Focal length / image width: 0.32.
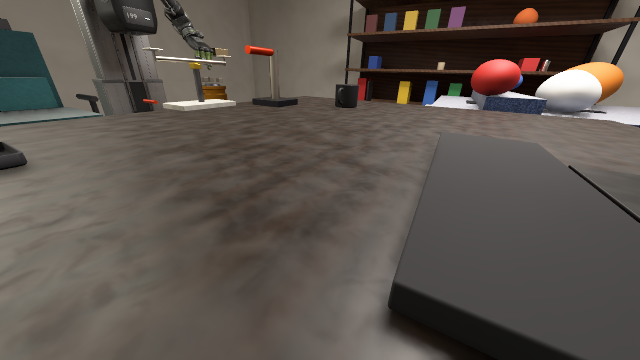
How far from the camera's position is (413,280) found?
123mm

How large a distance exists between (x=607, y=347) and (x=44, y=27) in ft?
13.260

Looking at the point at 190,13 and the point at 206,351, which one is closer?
the point at 206,351

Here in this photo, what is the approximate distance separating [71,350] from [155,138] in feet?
1.399

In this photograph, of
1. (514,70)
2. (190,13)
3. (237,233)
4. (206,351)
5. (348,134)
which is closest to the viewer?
(206,351)

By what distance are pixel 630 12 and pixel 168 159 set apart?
4.249 metres

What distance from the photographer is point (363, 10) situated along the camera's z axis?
3438mm

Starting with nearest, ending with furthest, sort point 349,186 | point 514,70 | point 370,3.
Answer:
point 349,186 → point 514,70 → point 370,3

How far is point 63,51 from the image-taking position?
247.5 centimetres

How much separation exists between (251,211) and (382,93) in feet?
12.661

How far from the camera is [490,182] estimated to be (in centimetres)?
24.6

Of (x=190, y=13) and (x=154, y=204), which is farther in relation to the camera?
(x=190, y=13)

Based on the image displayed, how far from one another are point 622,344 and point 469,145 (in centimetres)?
33.9

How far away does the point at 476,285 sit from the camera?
12.1 cm

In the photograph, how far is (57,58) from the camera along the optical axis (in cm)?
244.9

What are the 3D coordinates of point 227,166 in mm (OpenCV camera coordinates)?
(-132, -19, 323)

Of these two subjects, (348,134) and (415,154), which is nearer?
(415,154)

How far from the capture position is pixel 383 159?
1.219 feet

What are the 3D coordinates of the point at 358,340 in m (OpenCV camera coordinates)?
(0.019, 0.081, 0.115)

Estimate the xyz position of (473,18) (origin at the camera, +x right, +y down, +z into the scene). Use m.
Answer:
(1.909, -2.008, 2.824)

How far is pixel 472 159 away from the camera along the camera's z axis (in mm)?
316

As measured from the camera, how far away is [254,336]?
0.115 metres

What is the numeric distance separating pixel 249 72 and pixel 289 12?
54.31 inches
